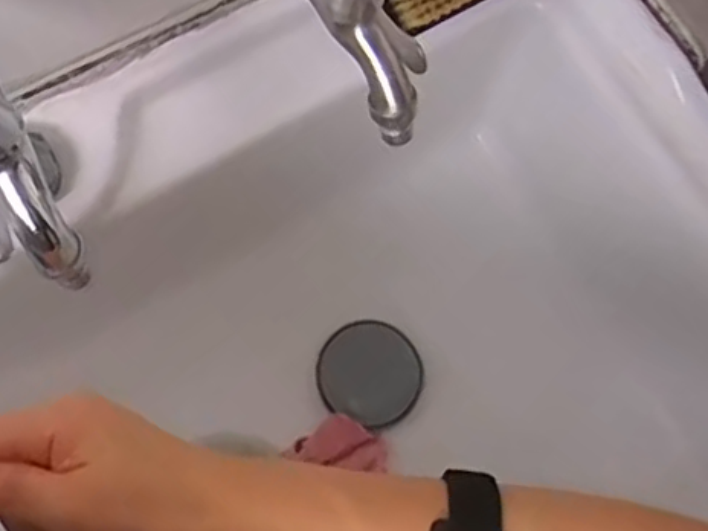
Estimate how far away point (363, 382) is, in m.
0.665
